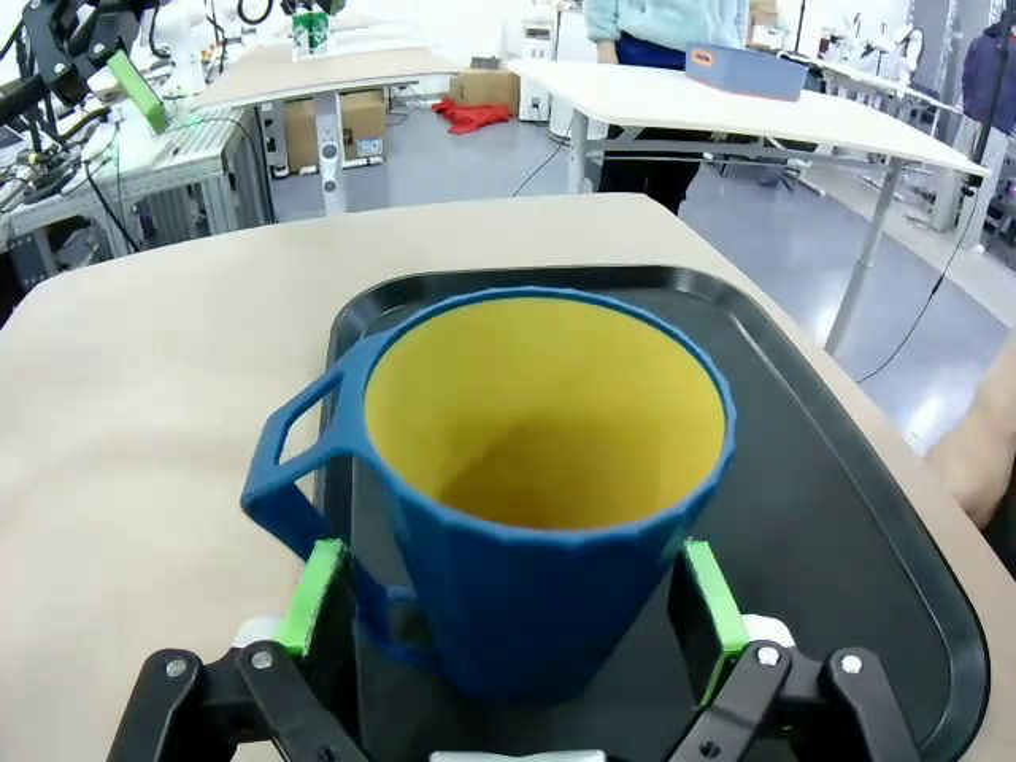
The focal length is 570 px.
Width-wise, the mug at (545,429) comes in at 3 in.
